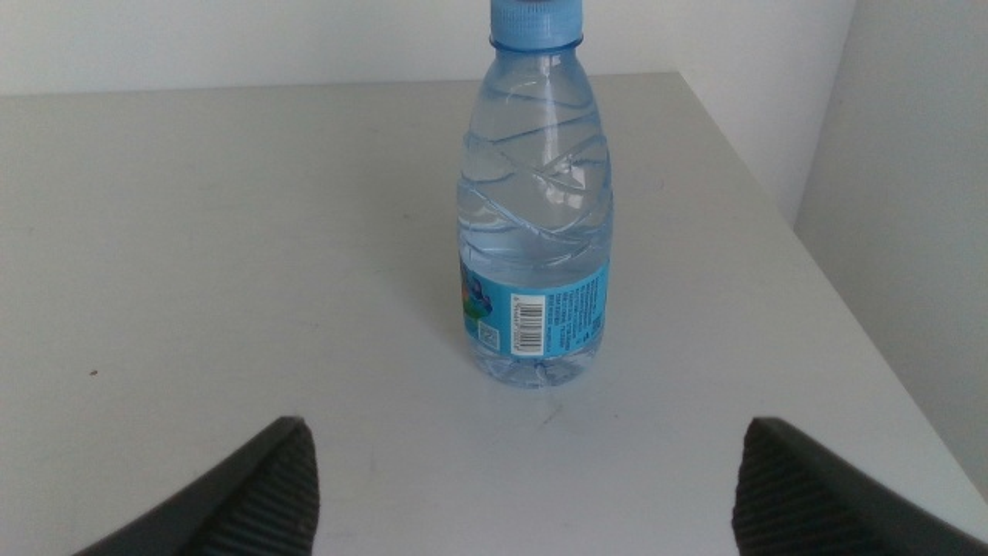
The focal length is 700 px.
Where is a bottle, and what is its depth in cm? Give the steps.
Pixel: (533, 187)
Endpoints: (457, 193), (610, 193)
Apparent span = 610 − 457 = 153 px
True span ≈ 6.0 cm
Depth = focal length × true span / apparent span = 700 × 6.0 / 153 = 27.5 cm
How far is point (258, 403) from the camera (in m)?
0.314
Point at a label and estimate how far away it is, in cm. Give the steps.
Pixel: (530, 323)
Endpoints: (463, 310), (602, 310)
Apparent span = 602 − 463 = 139 px
True span ≈ 6.0 cm
Depth = focal length × true span / apparent span = 700 × 6.0 / 139 = 30.2 cm
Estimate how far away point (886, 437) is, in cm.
30.0
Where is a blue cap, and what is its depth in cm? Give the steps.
Pixel: (516, 33)
Endpoints: (491, 25), (581, 25)
Apparent span = 581 − 491 = 90 px
True span ≈ 3.0 cm
Depth = focal length × true span / apparent span = 700 × 3.0 / 90 = 23.3 cm
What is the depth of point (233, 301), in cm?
37.0
